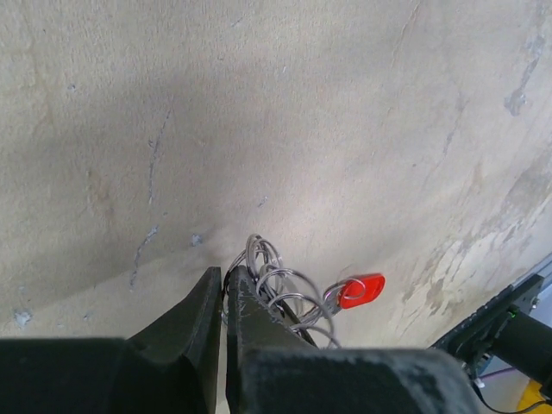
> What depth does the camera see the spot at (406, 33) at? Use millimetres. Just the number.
191
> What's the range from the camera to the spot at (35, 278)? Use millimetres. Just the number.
123
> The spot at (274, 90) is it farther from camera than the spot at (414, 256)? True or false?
False.
